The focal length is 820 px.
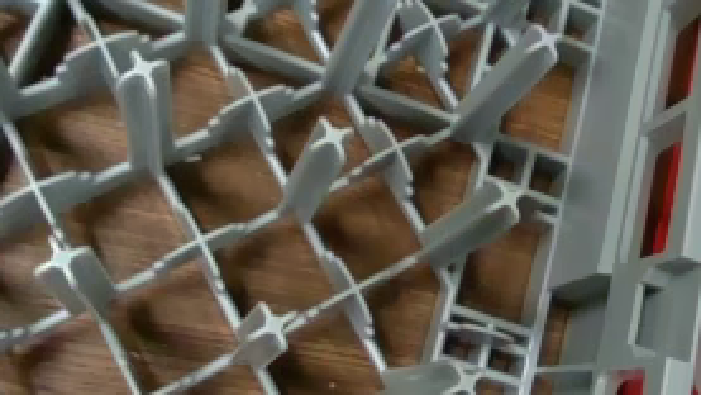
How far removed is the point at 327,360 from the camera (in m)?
0.296

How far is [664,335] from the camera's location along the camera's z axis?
233 mm

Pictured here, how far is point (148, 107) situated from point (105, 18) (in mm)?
96

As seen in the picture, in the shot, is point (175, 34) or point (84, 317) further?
point (175, 34)

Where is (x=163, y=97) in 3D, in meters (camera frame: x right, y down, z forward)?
(-0.051, -0.028, 0.236)

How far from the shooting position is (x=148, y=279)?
0.929 feet

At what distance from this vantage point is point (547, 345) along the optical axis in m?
0.307

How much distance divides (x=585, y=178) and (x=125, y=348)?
0.173 meters

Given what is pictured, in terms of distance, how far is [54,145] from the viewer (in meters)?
0.301

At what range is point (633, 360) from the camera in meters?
0.237

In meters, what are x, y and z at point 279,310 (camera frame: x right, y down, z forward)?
(-0.024, 0.040, 0.298)

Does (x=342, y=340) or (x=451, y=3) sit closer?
(x=342, y=340)

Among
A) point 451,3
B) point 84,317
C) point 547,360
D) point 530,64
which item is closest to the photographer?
point 530,64

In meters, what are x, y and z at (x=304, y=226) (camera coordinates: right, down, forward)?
(-0.015, 0.010, 0.294)

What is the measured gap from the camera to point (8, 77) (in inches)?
10.63

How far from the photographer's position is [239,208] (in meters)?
0.307

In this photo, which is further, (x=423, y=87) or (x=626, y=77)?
(x=423, y=87)

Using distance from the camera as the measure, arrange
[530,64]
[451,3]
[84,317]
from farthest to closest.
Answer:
[451,3]
[84,317]
[530,64]

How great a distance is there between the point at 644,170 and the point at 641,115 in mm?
22

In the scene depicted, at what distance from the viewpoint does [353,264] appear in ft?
1.014

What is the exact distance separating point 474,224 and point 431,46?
0.312 ft

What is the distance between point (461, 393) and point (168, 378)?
0.382 feet

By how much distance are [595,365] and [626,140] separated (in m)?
0.081
